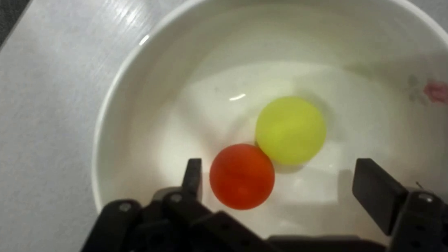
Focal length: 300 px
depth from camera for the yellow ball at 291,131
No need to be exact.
16 cm
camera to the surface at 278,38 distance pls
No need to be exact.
17 cm
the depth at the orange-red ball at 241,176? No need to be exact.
17 cm
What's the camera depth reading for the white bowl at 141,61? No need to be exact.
13 cm
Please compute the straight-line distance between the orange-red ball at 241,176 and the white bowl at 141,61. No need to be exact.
8 cm
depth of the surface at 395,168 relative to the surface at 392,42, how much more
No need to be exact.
4 cm
